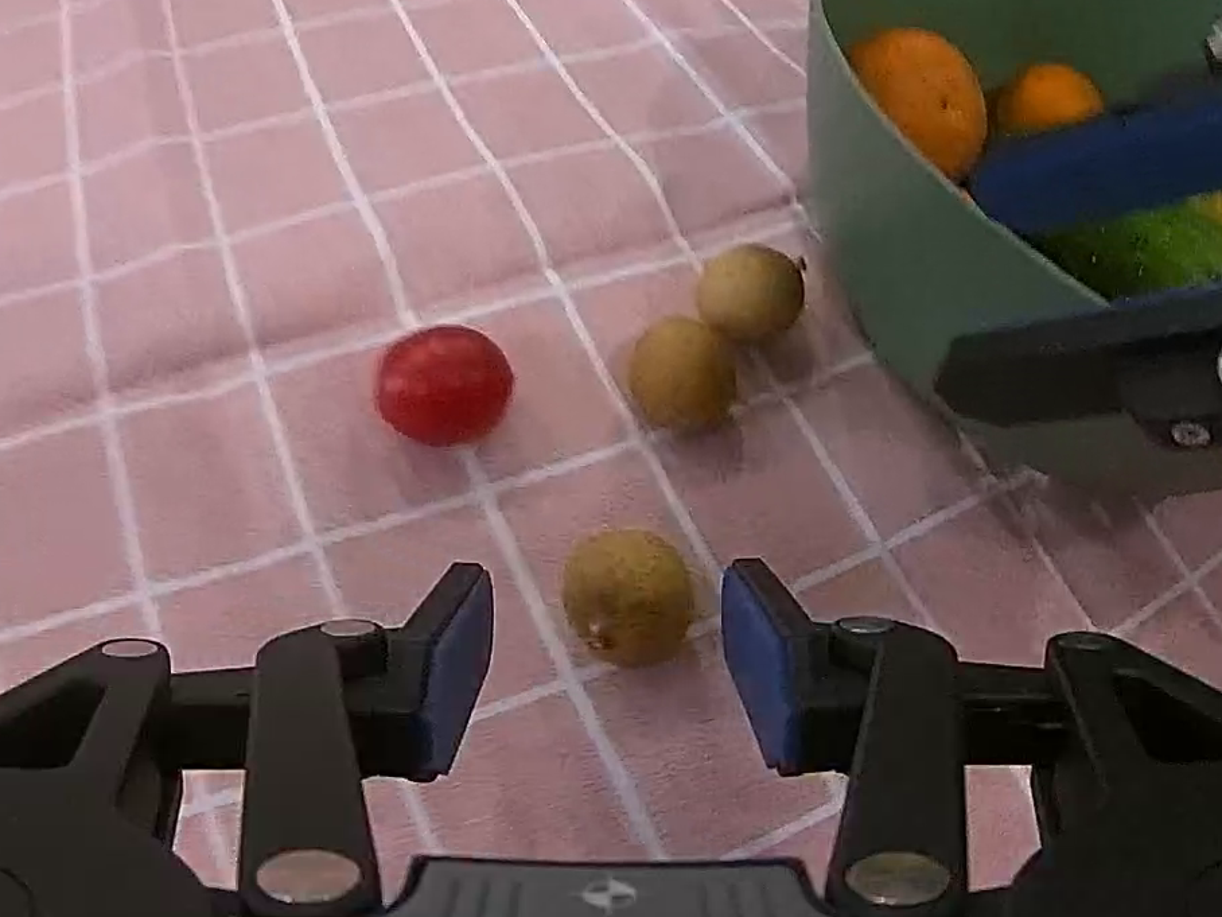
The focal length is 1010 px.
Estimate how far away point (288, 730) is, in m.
0.087
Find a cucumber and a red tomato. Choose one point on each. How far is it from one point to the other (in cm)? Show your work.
Cucumber: pixel (1141, 249), depth: about 19.5 cm
Red tomato: pixel (444, 387), depth: about 21.1 cm
Gap across the image: about 15.3 cm
Depth gap = 21.1 - 19.5 = 1.6 cm
Straight-line distance = sqrt(gap across the image^2 + depth gap^2) = sqrt(15.3^2 + 1.6^2) = 15.4 cm
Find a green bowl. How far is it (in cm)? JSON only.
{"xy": [886, 256], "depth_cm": 20.7}
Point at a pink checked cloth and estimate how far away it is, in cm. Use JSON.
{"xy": [65, 256], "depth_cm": 24.1}
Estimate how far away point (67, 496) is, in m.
0.200
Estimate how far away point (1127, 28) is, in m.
0.293
